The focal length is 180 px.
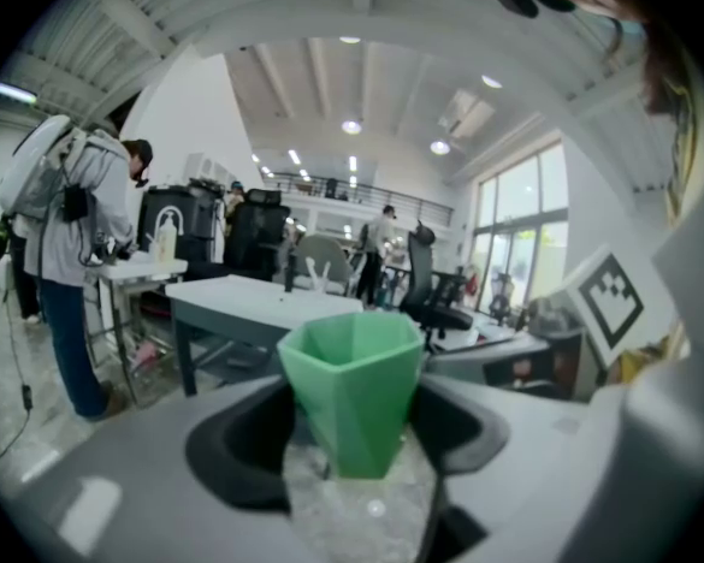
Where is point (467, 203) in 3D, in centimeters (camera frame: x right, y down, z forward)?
(401.9, -274.1, 548.5)

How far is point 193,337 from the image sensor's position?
2.998ft

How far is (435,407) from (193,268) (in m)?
1.31

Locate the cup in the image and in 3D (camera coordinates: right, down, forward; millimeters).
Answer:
[352,383], at (0, 44, 73)

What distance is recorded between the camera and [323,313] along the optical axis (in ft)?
2.04

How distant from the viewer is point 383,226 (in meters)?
2.45

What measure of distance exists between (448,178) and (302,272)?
7.23 meters

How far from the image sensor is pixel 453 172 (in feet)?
19.18

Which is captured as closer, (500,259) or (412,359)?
(412,359)

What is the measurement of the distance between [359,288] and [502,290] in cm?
261.3

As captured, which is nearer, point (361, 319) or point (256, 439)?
point (256, 439)

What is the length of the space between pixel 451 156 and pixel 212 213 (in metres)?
7.71

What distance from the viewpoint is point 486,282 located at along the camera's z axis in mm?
4550

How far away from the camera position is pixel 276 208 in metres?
1.41

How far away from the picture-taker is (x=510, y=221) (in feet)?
12.58

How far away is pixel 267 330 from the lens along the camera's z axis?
481 mm

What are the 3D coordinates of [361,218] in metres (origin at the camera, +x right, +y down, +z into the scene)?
(0.343, -2.261, 6.303)

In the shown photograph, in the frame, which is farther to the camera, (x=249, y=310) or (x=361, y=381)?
(x=249, y=310)

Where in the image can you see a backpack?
(39, 175)
